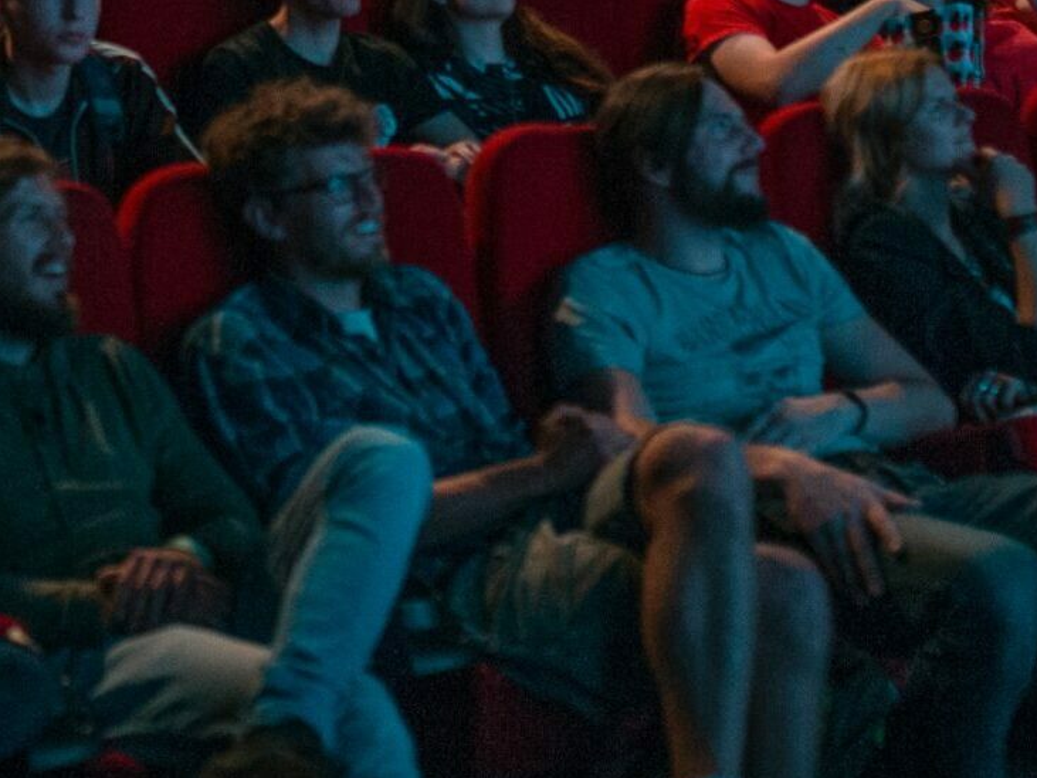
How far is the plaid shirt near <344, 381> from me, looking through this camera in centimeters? 468
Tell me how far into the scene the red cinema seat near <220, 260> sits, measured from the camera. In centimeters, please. 481
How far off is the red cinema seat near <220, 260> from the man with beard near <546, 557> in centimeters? 58
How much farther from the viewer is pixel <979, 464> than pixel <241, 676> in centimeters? 74
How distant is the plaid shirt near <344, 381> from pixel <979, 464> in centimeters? 88
